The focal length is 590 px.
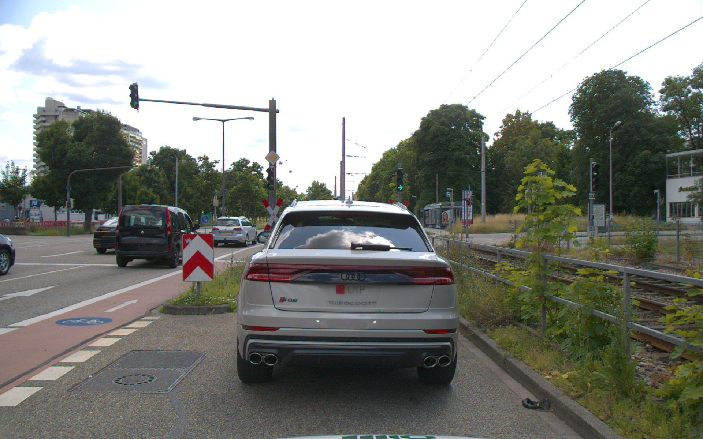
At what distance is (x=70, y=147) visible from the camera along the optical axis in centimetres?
5815

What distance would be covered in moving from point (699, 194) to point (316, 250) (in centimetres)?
2532

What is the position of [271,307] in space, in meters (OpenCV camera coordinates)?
(-0.68, 0.69, 4.68)

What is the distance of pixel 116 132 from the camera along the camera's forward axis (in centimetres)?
6051

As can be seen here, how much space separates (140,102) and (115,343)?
661 inches

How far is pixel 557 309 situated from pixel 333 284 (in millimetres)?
3726

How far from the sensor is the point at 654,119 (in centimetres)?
6717

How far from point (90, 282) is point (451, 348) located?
1126 centimetres

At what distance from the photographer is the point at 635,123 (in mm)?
71123

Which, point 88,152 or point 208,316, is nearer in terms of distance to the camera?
point 208,316

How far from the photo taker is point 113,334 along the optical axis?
748 cm

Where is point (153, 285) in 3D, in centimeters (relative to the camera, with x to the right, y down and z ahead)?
(-460, 150, 1334)

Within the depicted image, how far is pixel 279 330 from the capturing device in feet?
15.2

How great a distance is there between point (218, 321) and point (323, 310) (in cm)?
477

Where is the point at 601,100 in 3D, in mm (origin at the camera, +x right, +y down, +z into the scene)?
(29373, -13279, 71224)

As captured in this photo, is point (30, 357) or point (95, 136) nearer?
point (30, 357)

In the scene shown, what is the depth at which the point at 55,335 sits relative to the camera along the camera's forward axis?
24.0 feet

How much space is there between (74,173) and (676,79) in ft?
222

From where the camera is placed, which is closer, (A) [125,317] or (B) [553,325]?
(B) [553,325]

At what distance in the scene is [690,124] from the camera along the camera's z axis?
7418cm

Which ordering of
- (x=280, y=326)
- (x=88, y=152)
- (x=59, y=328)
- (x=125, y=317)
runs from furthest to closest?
(x=88, y=152)
(x=125, y=317)
(x=59, y=328)
(x=280, y=326)

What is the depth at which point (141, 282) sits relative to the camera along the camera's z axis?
45.2 ft

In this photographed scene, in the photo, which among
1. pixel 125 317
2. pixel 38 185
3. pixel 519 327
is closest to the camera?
pixel 519 327
